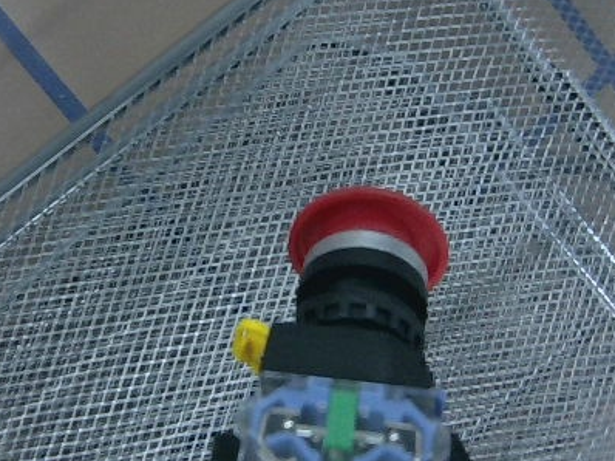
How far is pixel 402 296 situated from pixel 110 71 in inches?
9.38

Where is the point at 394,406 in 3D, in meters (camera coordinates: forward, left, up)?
(0.134, -0.016, -0.032)

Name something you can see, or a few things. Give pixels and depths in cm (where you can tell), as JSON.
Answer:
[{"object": "button", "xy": [360, 310], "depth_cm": 16.1}, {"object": "silver wire shelf", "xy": [96, 310]}]

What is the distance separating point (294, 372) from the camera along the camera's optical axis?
0.466 feet

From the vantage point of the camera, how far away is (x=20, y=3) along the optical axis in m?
0.343

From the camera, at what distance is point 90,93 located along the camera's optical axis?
35.0 cm

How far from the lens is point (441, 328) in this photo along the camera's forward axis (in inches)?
13.75

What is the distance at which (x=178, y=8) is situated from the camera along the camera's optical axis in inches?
14.04

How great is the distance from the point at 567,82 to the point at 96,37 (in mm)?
225

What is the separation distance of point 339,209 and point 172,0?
0.214 metres

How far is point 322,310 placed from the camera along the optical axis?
16.3cm

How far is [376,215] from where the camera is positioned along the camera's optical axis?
7.32 inches

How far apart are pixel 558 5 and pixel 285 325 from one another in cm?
31.6

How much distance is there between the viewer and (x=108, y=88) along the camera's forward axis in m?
0.351

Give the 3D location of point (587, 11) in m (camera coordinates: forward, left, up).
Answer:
(0.399, -0.154, 0.120)
